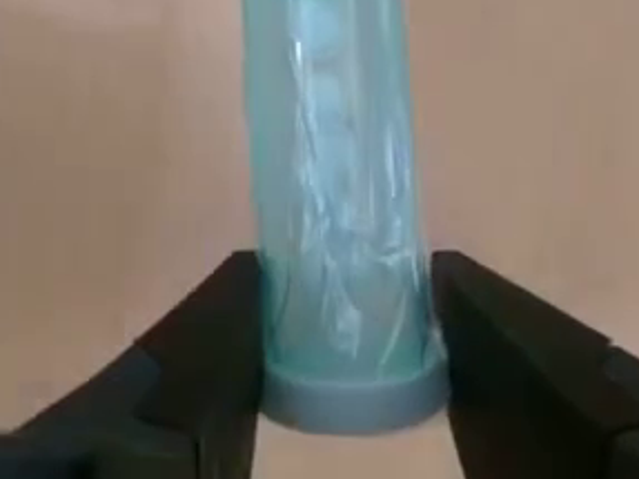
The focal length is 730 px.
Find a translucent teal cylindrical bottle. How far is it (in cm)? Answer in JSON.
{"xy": [348, 321], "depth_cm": 9.1}
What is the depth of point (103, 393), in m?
0.067
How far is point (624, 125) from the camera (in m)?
0.183
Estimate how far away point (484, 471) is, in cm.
8.0
